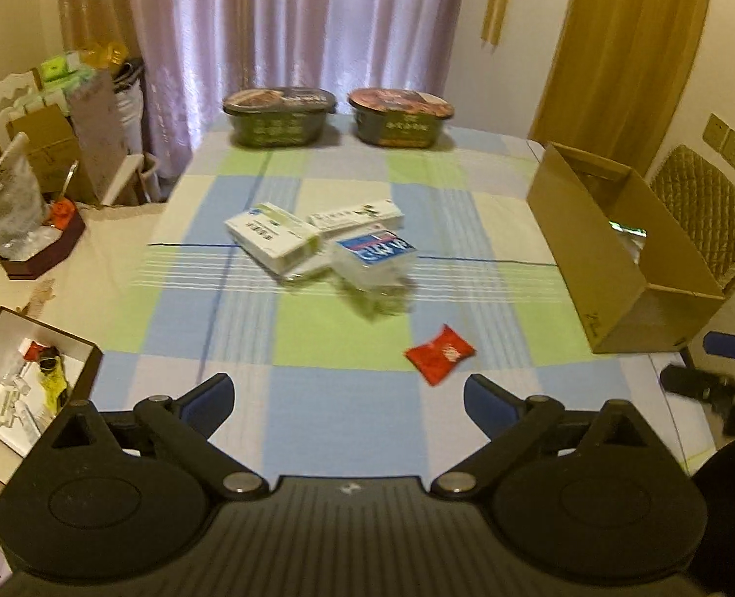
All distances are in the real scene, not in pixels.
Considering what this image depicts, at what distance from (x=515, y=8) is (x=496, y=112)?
356 millimetres

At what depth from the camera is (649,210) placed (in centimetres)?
49.9

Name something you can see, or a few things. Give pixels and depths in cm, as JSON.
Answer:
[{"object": "cardboard box", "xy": [603, 256], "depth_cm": 39.2}, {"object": "red sachet", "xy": [439, 353], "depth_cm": 36.7}, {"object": "blue-labelled packet", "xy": [374, 257], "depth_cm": 36.5}, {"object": "checked tablecloth", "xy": [339, 403], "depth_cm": 33.5}]

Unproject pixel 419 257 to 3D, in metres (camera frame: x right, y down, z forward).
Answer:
(0.069, -0.055, 0.481)

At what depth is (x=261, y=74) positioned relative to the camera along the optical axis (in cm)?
131.6

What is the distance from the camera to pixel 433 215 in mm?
545

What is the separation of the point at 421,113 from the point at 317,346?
476 millimetres

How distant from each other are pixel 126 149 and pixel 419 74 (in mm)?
1300

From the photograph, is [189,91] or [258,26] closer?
[258,26]

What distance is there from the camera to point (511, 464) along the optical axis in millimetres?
67

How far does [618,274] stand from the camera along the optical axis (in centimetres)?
36.4

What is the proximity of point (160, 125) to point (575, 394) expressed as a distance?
187.2 centimetres

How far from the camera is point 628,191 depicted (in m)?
0.553

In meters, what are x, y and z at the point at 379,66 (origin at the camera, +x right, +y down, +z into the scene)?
(0.062, -1.017, 1.373)

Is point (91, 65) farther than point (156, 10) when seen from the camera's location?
No

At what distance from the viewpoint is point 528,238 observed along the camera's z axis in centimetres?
54.4

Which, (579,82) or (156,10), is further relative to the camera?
(156,10)

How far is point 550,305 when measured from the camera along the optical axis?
0.456m
